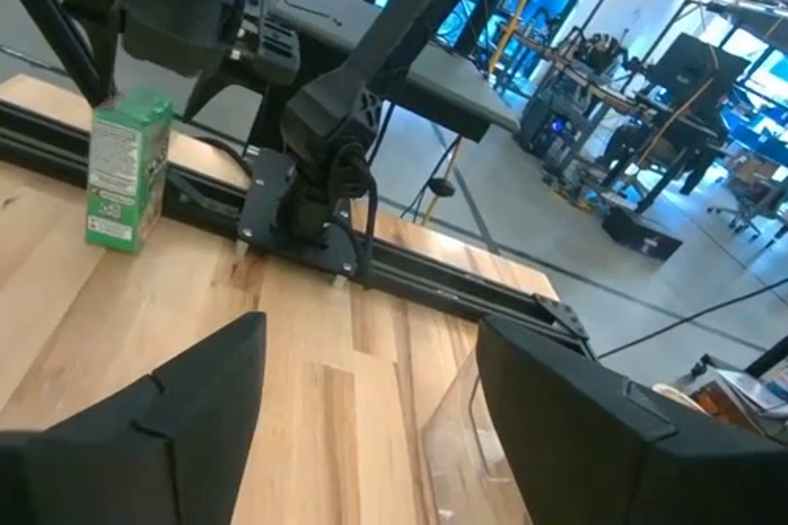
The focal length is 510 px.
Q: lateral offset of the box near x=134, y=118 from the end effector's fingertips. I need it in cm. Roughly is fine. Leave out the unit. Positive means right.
-16
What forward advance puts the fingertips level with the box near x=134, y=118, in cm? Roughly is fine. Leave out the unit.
29
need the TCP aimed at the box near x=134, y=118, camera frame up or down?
up
